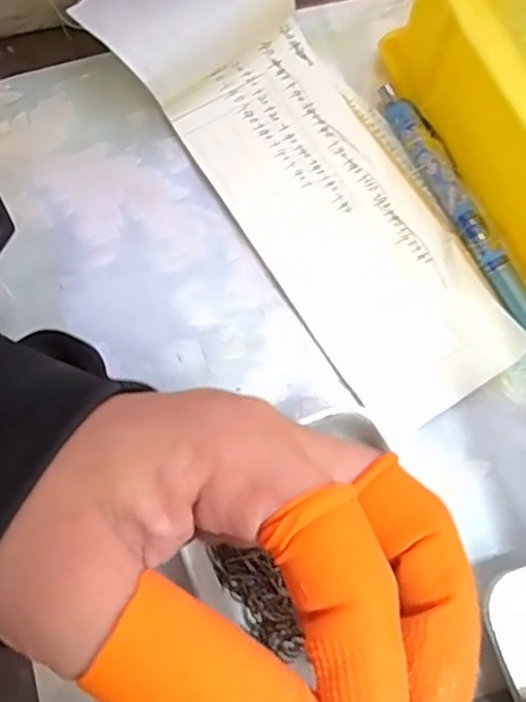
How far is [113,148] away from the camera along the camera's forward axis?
28.0 centimetres

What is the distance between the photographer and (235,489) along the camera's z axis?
11.5 centimetres

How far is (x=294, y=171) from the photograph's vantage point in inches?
10.92

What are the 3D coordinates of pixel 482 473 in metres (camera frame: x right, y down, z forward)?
(0.085, 0.047, 0.254)

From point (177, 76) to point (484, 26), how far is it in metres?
0.120

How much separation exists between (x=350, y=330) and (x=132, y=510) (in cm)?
16.1

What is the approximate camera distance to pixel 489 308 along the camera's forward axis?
26.1 cm

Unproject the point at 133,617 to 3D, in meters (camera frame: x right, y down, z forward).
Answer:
(-0.020, 0.042, 0.103)

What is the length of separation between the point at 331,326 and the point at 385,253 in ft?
0.132

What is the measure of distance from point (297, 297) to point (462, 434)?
8.5 cm

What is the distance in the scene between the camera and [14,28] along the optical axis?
0.941ft

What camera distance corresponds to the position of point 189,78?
0.866 ft

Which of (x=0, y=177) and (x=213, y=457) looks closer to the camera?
(x=213, y=457)

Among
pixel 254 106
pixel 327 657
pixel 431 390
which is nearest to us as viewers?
pixel 327 657

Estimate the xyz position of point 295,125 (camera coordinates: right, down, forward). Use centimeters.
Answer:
(1.5, -10.1, 28.3)

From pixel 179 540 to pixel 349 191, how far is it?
0.639ft

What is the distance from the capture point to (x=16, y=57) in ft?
0.946

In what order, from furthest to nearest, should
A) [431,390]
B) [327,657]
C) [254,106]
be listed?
[254,106], [431,390], [327,657]

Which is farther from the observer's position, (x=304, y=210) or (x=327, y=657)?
(x=304, y=210)

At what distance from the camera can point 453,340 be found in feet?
0.844

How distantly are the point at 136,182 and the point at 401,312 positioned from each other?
12.7 cm

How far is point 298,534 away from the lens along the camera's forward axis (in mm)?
112
